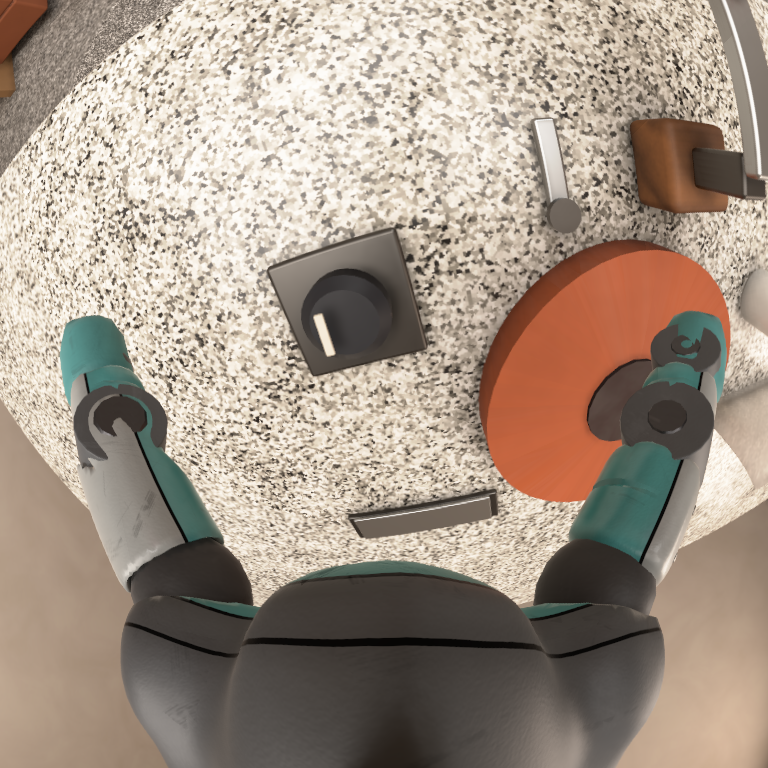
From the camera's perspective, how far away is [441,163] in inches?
7.89

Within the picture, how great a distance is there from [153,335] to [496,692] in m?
0.345

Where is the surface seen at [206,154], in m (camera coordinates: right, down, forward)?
(-0.129, -0.166, 0.192)

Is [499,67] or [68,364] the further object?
[499,67]

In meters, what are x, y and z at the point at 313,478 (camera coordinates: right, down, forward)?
(-0.078, 0.104, 0.369)

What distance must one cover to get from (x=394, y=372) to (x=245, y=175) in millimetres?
196

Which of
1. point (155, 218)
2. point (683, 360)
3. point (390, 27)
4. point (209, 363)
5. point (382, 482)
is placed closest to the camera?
point (683, 360)

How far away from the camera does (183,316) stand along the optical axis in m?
0.264

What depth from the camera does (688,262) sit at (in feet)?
0.620

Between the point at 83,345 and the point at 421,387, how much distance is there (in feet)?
0.848

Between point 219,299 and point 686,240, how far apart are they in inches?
16.12

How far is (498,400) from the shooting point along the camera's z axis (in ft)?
0.865

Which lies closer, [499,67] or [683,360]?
[683,360]

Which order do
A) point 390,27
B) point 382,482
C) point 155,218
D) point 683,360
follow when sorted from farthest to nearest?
point 382,482 → point 155,218 → point 390,27 → point 683,360

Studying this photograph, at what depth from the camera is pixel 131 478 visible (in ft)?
0.172

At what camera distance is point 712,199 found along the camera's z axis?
14.6 centimetres

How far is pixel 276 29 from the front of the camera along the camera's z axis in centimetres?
14.1

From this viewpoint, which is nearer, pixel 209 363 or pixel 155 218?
pixel 155 218

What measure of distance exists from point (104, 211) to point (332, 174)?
20.6 centimetres

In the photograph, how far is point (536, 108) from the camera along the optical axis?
17.2cm

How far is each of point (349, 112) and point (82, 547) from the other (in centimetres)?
204.8

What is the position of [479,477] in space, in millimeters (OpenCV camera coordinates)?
(105, 103, 365)

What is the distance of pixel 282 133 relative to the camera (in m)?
0.188
